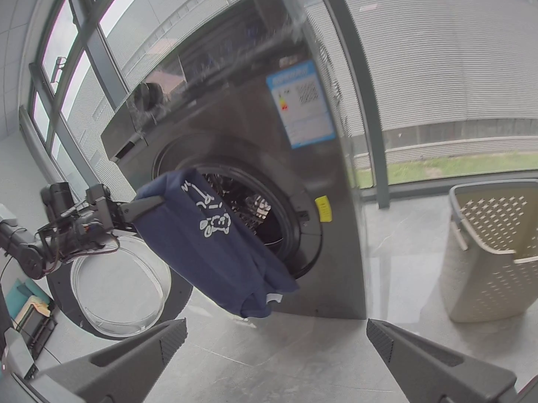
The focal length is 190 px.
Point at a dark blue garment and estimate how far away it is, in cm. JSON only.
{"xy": [193, 231], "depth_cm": 28.9}
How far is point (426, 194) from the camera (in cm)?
89.3
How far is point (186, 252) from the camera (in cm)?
29.6
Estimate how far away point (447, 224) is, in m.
0.70
